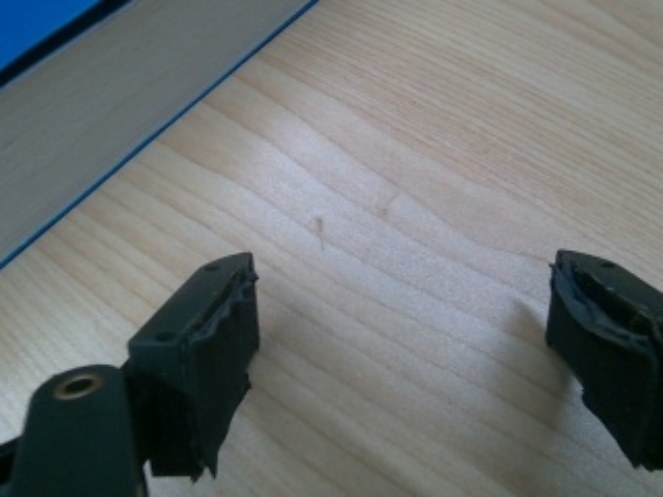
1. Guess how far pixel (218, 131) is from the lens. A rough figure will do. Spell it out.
fourteen centimetres
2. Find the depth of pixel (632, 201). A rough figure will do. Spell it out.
twelve centimetres
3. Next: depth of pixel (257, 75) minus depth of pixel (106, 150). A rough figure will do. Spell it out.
two centimetres
